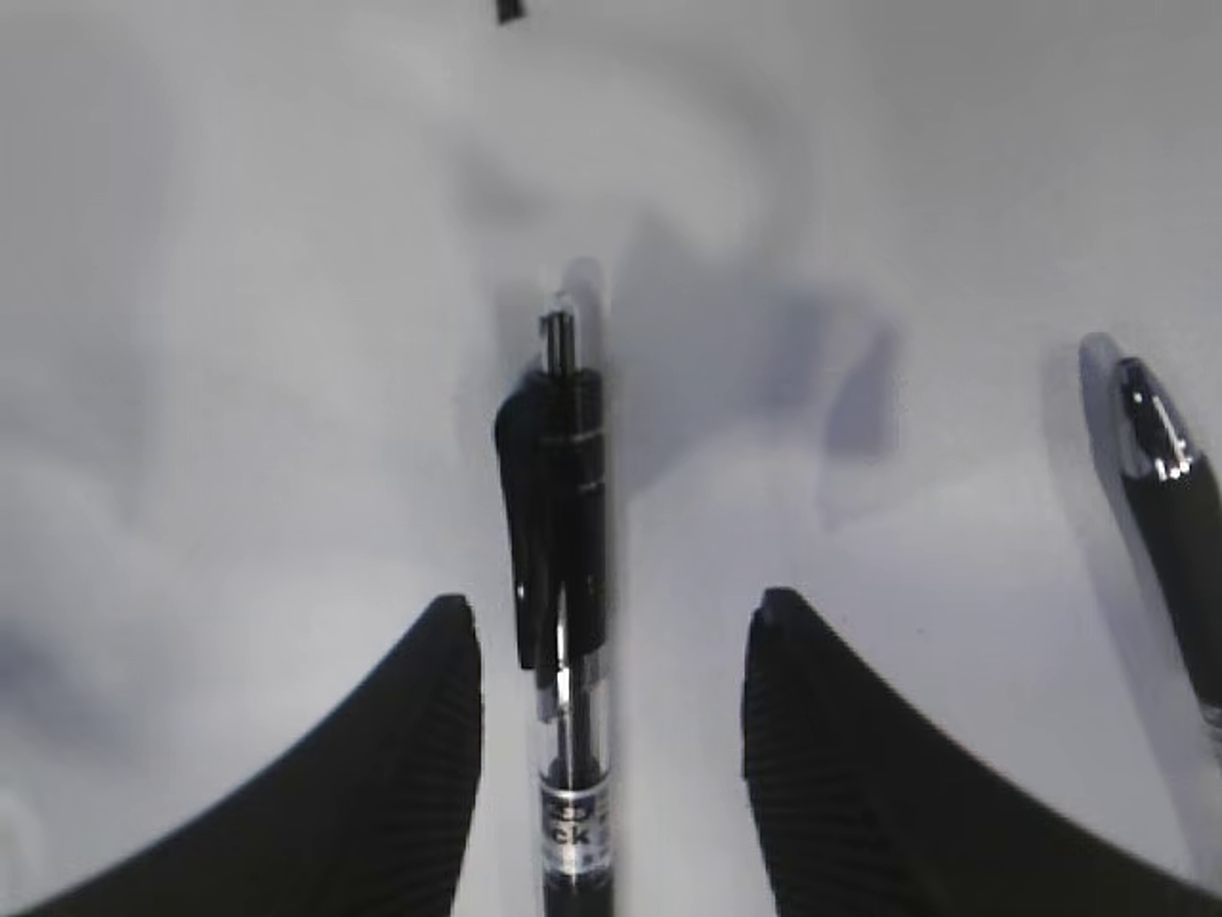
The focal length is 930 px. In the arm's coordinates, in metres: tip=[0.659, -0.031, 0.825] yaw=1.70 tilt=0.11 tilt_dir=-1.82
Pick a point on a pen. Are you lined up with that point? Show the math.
Pen: pixel (568, 575)
Where the gripper would land: (617, 534)
Gap right in the picture ≈ -0.007 m
Gap up in the picture ≈ -0.004 m
Picture right, in the arm's axes = (cos(yaw), sin(yaw)) = (cos(1.70), sin(1.70)) = (-0.129, 0.992)
Picture up, in the arm's axes = (-sin(yaw), cos(yaw)) = (-0.992, -0.129)
Move = gap right · picture right + gap up · picture up = -0.007 · (-0.129, 0.992) + (-0.004) · (-0.992, -0.129) = (0.005, -0.006) m
Target = tip + move = (0.659, -0.031) + (0.005, -0.006) = (0.664, -0.037) m
Distance to move = √(0.005² + (-0.006)²) = 0.008 m
Lined up (within 0.02 m)? 0.008 < 0.02, so yes
